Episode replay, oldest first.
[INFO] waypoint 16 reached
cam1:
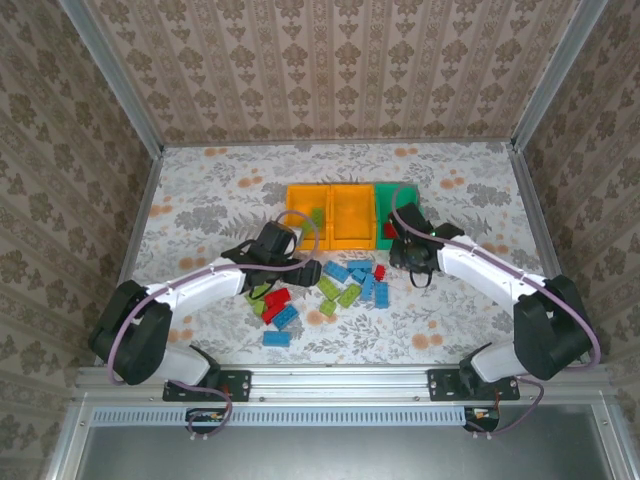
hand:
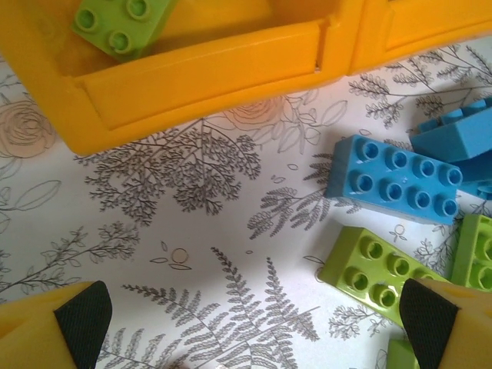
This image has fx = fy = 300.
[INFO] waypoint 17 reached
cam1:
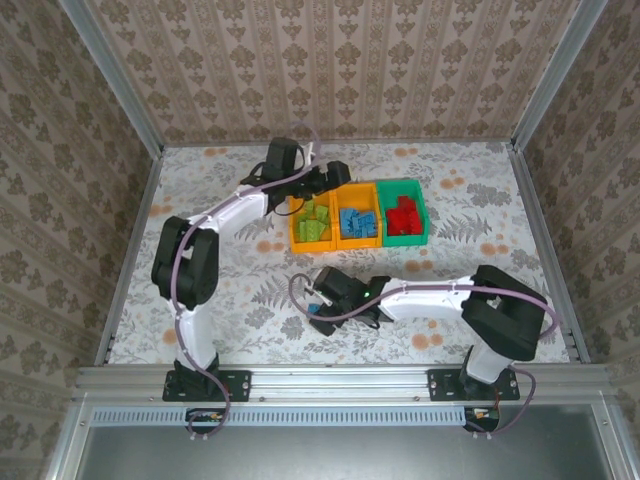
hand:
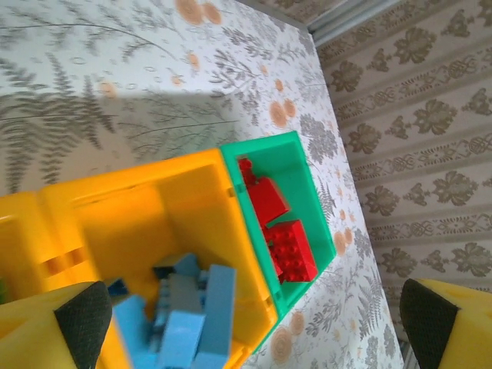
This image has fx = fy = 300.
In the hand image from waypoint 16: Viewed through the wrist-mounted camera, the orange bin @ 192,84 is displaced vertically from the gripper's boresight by 5.7 centimetres up.
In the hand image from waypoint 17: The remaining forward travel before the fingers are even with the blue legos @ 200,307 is 5.7 centimetres.
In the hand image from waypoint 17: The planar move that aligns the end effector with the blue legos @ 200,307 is 3.1 centimetres left and 7.0 centimetres down.
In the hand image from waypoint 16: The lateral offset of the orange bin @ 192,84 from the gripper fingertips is 2.3 centimetres left.
